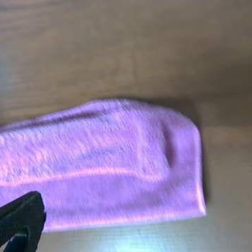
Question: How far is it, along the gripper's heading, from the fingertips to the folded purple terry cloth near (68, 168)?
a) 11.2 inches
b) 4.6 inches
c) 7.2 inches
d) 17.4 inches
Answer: b

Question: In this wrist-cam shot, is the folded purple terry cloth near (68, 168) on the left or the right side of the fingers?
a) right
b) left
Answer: b

